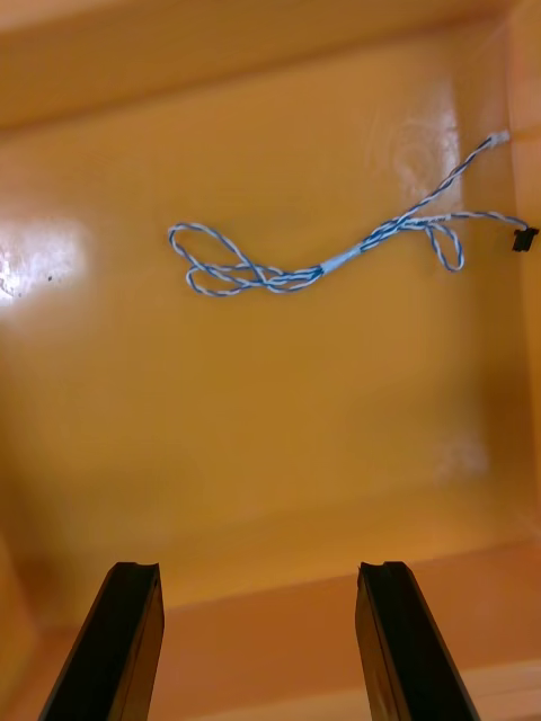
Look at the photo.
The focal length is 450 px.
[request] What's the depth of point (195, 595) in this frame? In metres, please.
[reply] Approximately 0.259 m.
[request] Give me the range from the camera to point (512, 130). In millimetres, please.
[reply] 200 mm.
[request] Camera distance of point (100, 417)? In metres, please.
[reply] The depth is 0.234 m.
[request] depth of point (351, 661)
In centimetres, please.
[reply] About 21.0 cm.
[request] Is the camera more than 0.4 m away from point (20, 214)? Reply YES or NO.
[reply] NO
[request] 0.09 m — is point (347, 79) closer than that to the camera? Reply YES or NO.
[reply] NO
